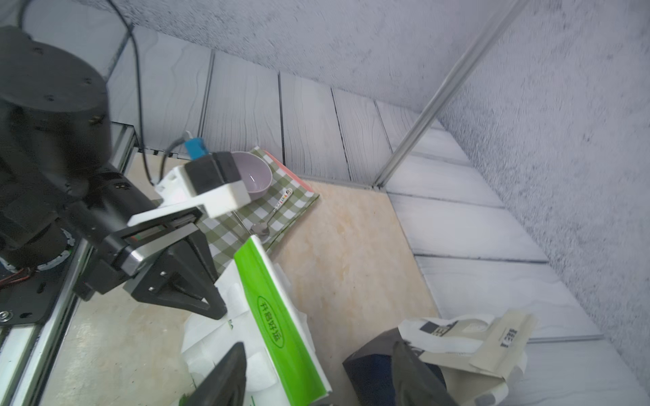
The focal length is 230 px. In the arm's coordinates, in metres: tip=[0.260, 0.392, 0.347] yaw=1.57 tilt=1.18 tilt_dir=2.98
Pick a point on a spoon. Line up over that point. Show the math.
Spoon: pixel (260, 227)
Spot straight below the gripper: (280, 371)
Offset right in the image ~ -0.020 m
Offset up in the image ~ 0.264 m
Image right, in the arm's axes = (cos(yaw), sin(yaw)) = (cos(1.57), sin(1.57)) = (0.001, 1.000)
Image up, in the arm's axes = (-sin(yaw), cos(yaw)) = (-1.000, 0.001)
Move = offset right * image right + offset up * image up = -0.020 * (0.001, 1.000) + 0.264 * (-1.000, 0.001) = (-0.264, -0.020) m
Goal = tip + move = (0.260, 0.392) + (-0.264, -0.020) = (-0.004, 0.372) m
Distance to move = sqrt((-0.264)**2 + (-0.020)**2) = 0.265 m
Lined up already (within 0.02 m)? 0.265 >= 0.02, so no
